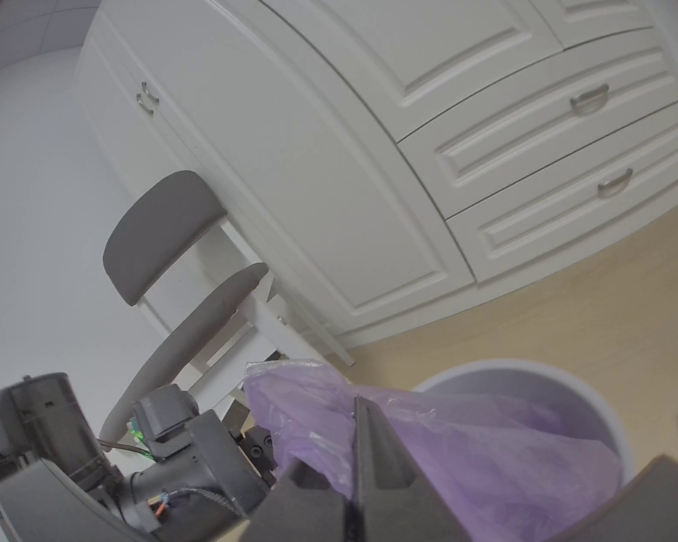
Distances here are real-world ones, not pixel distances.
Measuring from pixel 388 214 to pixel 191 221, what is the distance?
48.9cm

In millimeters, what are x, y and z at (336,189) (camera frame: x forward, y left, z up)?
(474, 5, 177)

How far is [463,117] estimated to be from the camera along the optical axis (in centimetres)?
32.5

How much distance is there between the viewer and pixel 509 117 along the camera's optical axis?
0.965 feet

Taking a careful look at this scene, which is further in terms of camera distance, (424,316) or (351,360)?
(351,360)

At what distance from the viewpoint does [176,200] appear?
0.502 metres

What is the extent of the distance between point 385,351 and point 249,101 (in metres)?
0.739

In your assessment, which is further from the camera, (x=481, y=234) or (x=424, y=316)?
(x=424, y=316)

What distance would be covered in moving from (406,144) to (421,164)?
0.048 metres

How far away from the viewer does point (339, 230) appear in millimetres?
526

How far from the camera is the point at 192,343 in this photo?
0.207m

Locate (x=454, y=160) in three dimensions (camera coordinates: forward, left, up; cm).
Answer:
(37.1, -21.4, 21.1)

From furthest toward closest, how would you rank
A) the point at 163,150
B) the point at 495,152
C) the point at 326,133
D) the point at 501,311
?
the point at 163,150
the point at 501,311
the point at 326,133
the point at 495,152

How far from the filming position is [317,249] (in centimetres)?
57.2

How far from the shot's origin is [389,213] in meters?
0.469

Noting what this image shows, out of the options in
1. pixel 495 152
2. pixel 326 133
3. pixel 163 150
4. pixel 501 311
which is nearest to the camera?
pixel 495 152

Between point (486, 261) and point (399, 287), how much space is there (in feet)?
0.726

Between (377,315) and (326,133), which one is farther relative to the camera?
(377,315)

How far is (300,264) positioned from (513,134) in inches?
22.50

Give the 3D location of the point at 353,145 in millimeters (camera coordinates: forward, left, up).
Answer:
(415, -28, 247)

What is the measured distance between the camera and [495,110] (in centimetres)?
29.7

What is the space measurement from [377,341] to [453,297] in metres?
0.289

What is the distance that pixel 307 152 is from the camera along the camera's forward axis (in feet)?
1.462
